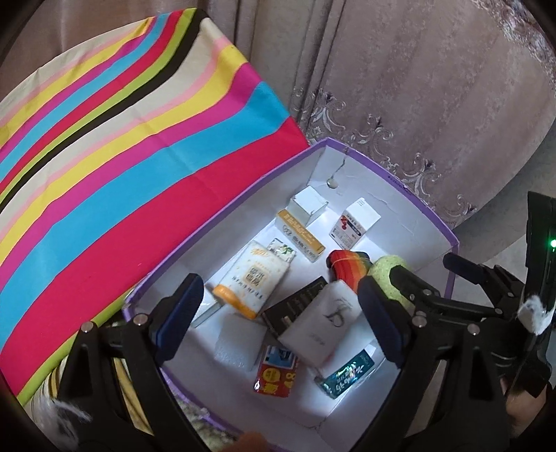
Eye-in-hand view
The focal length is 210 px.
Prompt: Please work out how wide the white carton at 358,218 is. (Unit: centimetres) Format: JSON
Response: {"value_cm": 4.0}

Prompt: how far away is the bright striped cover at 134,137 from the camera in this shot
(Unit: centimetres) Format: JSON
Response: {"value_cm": 23.1}

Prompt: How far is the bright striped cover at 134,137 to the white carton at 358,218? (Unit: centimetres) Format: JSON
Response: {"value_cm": 32.7}

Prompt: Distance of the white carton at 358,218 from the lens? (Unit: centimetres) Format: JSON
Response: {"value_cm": 26.7}

